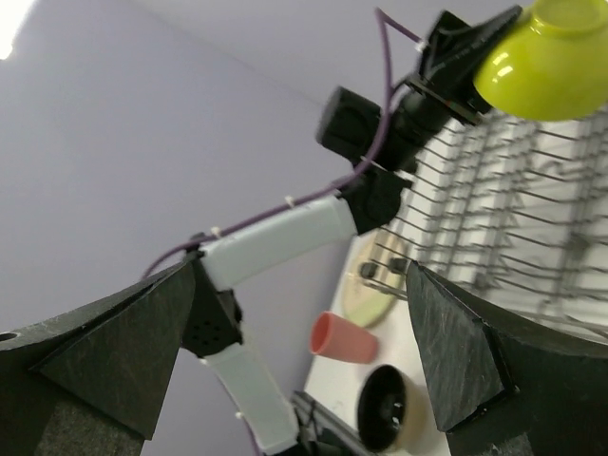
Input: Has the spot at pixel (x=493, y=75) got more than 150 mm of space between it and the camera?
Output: Yes
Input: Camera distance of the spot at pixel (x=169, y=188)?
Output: About 853 mm
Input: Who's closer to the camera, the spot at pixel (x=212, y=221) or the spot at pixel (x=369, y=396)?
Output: The spot at pixel (x=369, y=396)
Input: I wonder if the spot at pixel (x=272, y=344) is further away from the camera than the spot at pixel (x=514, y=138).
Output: Yes
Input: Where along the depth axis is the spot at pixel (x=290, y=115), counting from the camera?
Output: About 993 mm
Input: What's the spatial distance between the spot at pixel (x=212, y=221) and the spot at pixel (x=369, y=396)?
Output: About 526 mm
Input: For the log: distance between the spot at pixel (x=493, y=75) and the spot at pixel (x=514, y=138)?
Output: About 308 mm
